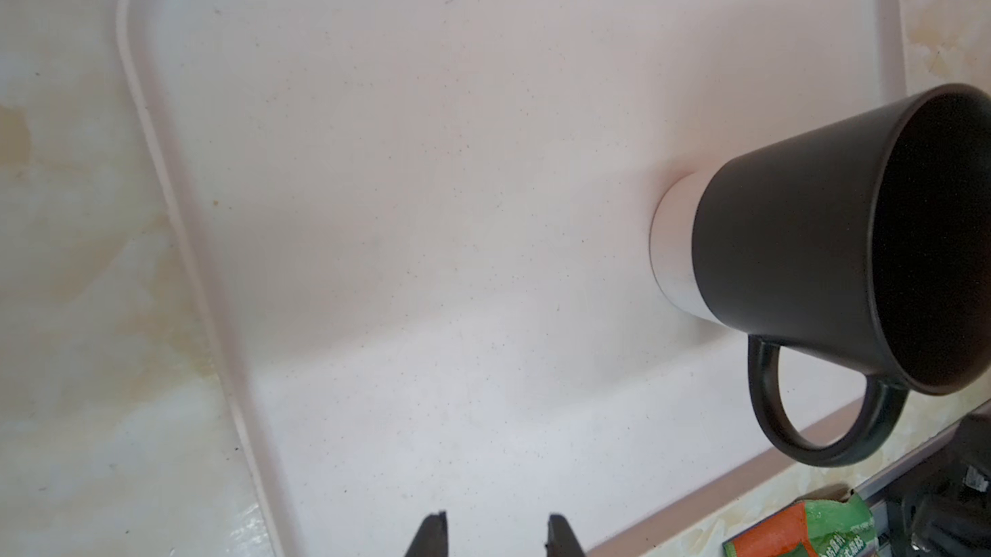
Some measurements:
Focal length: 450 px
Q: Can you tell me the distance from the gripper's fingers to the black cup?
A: 11.8 cm
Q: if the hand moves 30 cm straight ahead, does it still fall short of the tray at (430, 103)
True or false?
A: false
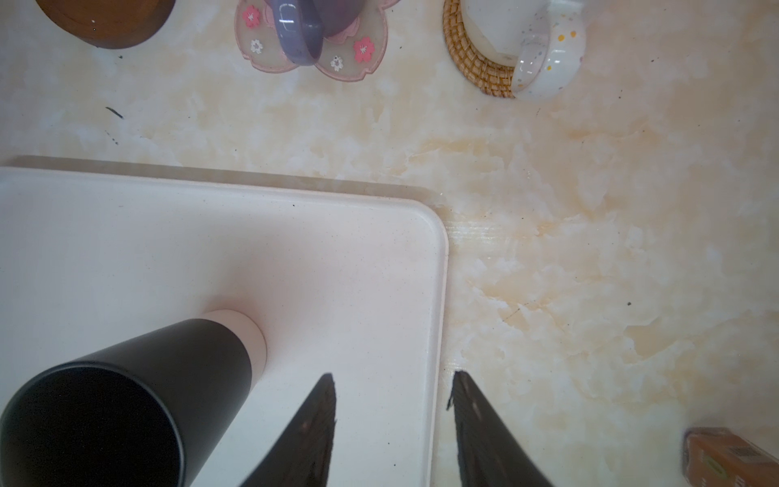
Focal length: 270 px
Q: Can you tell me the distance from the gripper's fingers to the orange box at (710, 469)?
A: 29.1 cm
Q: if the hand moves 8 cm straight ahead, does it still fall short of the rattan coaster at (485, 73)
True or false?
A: true
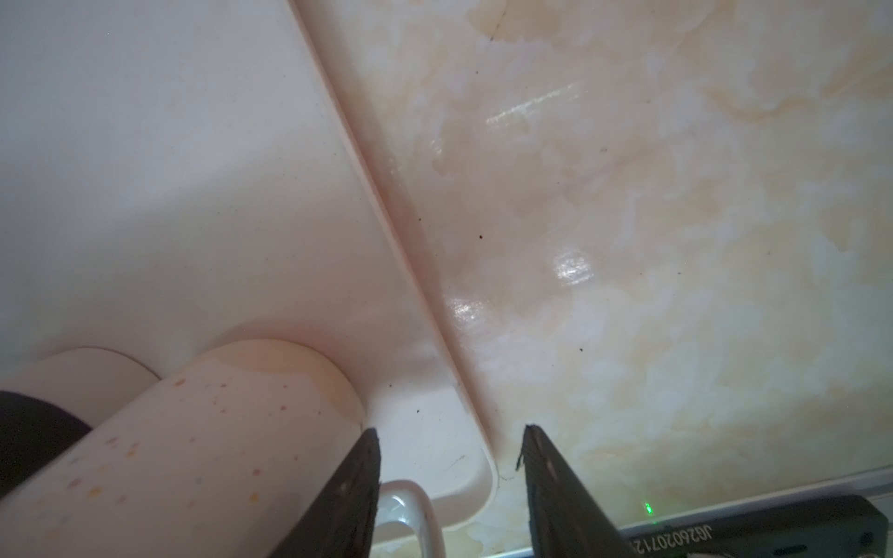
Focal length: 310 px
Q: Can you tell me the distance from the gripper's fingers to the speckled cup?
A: 6.8 cm
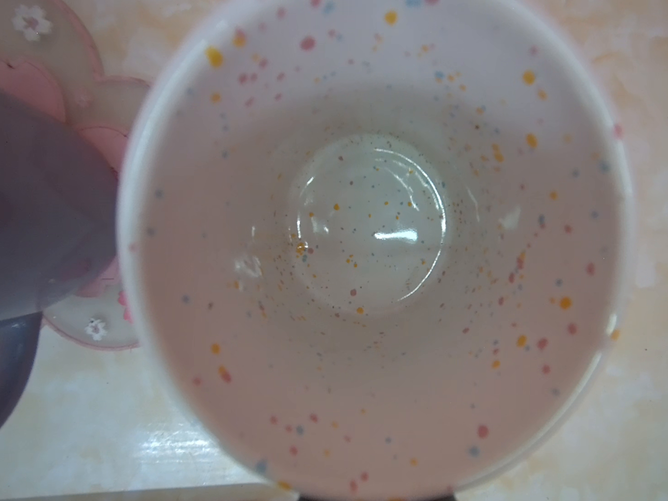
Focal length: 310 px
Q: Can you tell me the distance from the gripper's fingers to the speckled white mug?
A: 8.6 cm
